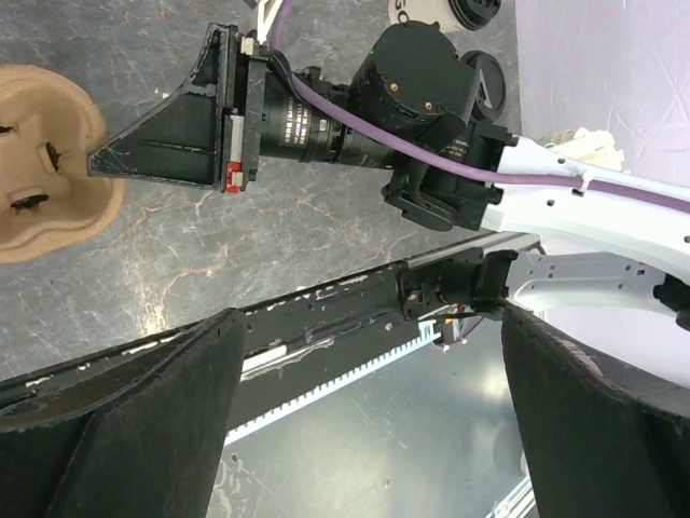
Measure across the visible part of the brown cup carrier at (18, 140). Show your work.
True size ≈ 12.0 cm
Opposite edges: (18, 66), (18, 260)
Size in the image = 260 - 66 = 194 px
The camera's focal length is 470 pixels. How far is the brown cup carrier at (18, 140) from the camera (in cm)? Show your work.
Depth = focal length · true size / size in the image = 470 · 12.0 / 194 = 29.1 cm
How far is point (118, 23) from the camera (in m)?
0.383
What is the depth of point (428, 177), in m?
0.334
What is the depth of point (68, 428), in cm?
6.5
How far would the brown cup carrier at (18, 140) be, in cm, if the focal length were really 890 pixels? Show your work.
Depth = focal length · true size / size in the image = 890 · 12.0 / 194 = 55.1 cm
